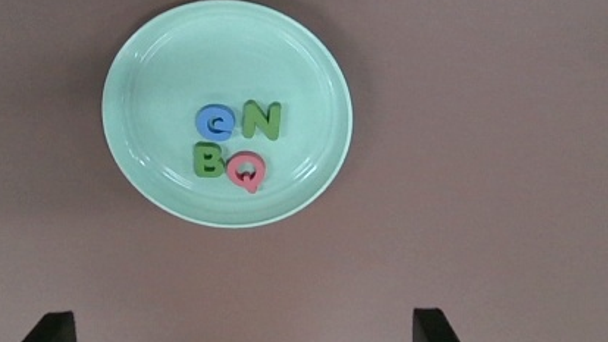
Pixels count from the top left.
Is the width of the mint green plate seen at [225, 52] above 10 cm? True or false?
Answer: True.
Estimate how far from the lens the mint green plate seen at [225, 52] is.
Answer: I'd estimate 45.2 cm.
